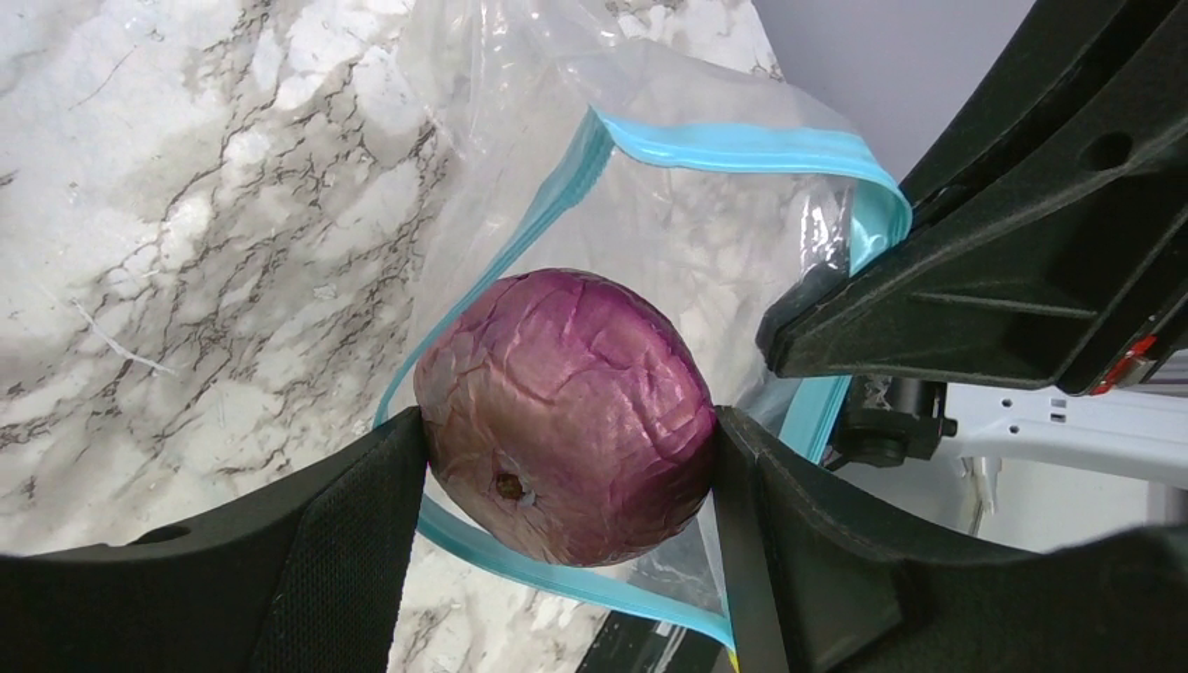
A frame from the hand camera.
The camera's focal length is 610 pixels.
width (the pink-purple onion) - 0.064 m.
